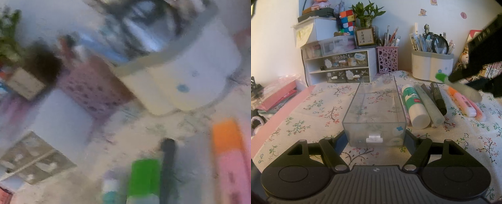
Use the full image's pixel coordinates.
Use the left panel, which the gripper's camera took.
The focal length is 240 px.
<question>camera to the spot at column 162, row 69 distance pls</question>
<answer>25 centimeters.</answer>
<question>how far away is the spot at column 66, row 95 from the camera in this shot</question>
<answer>41 centimeters.</answer>
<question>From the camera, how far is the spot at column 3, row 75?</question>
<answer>40 centimeters.</answer>
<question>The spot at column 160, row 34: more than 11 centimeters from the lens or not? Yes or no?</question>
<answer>Yes.</answer>
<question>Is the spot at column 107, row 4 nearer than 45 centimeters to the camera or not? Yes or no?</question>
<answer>Yes.</answer>
